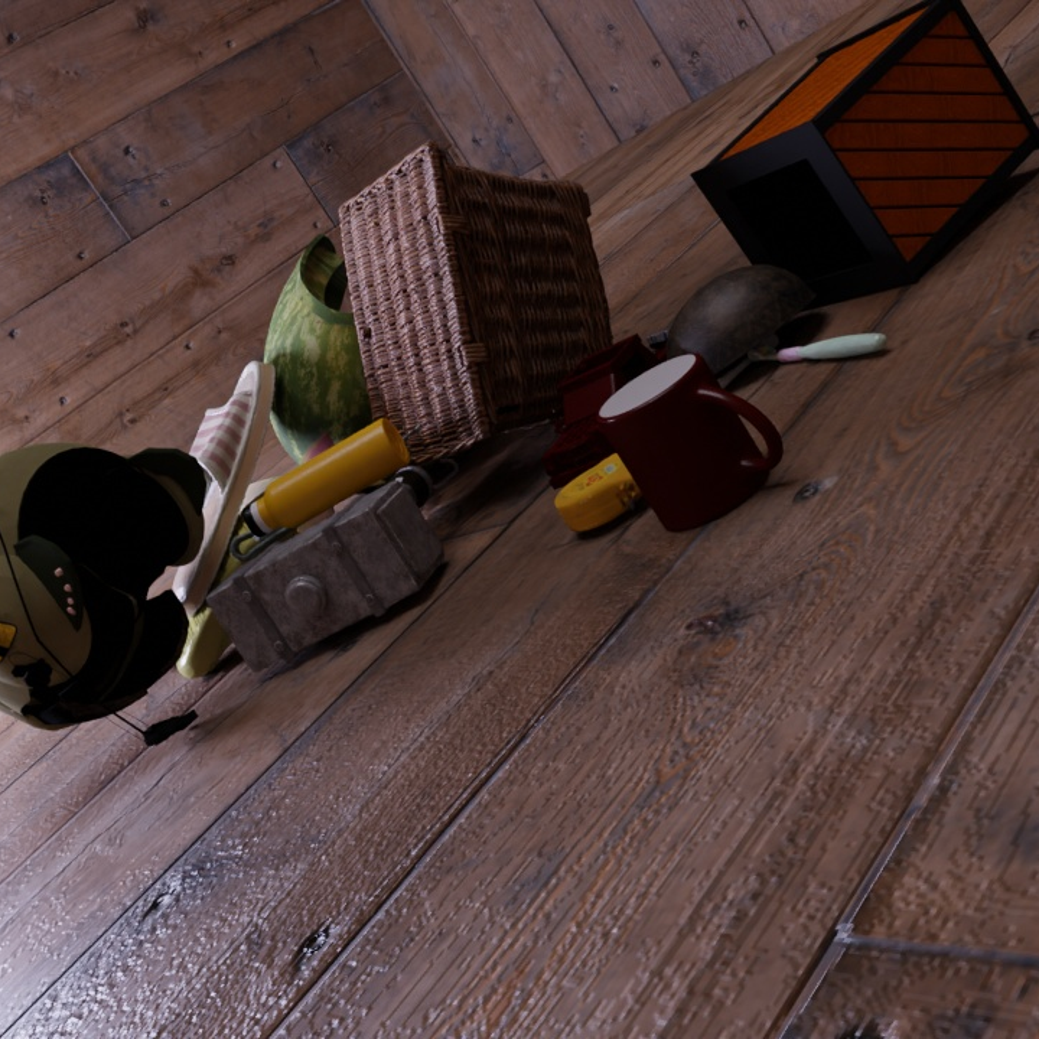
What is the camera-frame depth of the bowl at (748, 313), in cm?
101.8
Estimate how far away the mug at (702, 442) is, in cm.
79.2
